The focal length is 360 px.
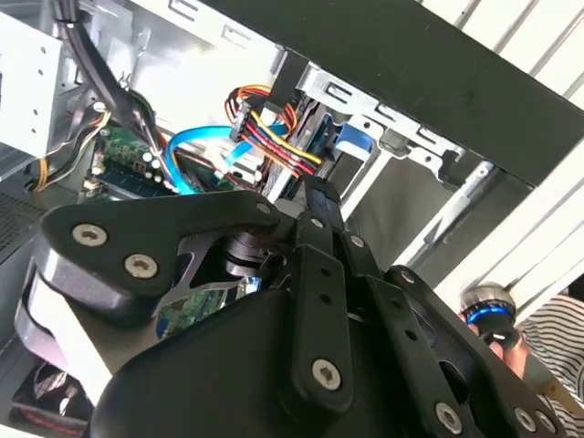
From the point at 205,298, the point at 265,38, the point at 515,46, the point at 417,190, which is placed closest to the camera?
the point at 265,38

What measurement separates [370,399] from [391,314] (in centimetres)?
2.3

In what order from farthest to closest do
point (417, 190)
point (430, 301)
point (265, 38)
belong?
point (417, 190) > point (265, 38) > point (430, 301)

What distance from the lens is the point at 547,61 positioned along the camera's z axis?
30.2cm

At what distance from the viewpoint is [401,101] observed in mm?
148

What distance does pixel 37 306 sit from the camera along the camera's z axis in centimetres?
7.1

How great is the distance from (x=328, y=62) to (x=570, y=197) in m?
0.353

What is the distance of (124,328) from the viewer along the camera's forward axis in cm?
6.8

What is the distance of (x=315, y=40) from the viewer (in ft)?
0.451

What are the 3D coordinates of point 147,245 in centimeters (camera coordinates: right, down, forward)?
(-3.0, 0.6, 7.7)

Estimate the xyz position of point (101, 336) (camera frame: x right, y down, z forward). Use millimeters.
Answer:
(-34, 21, 65)

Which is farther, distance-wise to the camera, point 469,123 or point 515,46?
point 515,46

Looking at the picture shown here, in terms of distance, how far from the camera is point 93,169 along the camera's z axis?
0.323m

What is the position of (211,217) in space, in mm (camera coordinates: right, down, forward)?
(-21, 0, 96)

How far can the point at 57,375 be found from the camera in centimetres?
35.2

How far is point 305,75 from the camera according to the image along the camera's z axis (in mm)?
150

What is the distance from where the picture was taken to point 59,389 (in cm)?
34.6

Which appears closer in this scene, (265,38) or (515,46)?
(265,38)

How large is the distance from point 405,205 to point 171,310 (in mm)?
321

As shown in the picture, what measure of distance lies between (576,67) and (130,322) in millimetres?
389

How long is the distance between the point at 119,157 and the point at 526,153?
32.2 centimetres

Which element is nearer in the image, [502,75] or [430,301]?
[430,301]

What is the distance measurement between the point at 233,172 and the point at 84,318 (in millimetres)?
282
